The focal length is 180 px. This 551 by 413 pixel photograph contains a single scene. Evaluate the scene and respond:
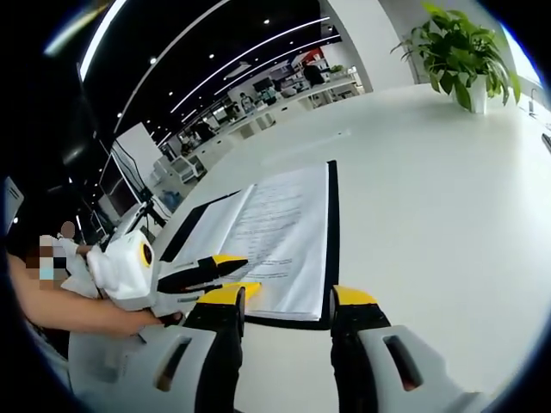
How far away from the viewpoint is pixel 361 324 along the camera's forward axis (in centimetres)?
6.3

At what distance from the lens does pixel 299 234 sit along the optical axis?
9.51 inches

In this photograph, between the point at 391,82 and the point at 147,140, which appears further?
the point at 147,140

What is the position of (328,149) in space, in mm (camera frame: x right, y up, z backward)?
(114, 152, -425)

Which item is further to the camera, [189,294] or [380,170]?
[380,170]

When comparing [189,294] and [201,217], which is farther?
[201,217]

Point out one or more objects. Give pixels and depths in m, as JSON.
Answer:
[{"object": "folder", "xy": [331, 224], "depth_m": 0.239}]

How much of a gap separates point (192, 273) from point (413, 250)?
262 millimetres

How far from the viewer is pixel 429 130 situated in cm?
28.6

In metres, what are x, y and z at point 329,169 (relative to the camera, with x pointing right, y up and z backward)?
(0.093, 0.080, -0.347)

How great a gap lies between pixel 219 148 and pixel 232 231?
8.427 ft

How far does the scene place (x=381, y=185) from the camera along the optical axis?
9.76 inches

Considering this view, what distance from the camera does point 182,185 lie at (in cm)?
319.7

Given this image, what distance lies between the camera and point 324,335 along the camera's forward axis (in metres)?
0.137

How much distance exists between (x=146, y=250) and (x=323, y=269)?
0.632 feet

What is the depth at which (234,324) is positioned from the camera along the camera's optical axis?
6.9 cm

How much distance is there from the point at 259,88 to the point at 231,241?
5.962m

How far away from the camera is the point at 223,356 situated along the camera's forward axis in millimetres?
53
